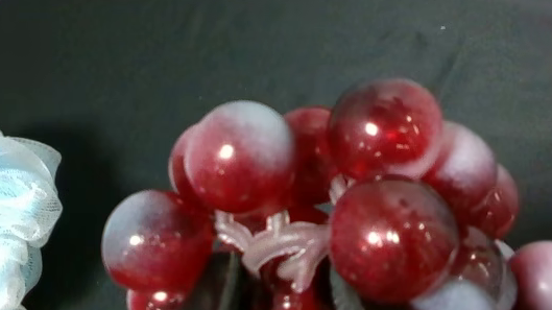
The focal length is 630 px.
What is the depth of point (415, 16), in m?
0.432
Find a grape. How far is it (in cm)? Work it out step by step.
Pixel: (378, 232)
Edges: (394, 181), (394, 303)
Apparent span = 303 - 181 = 122 px
Real span ~ 1.8 cm
Depth = focal length * real span / apparent span = 630 * 1.8 / 122 = 9.3 cm
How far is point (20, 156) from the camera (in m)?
0.343
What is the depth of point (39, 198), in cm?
32.7
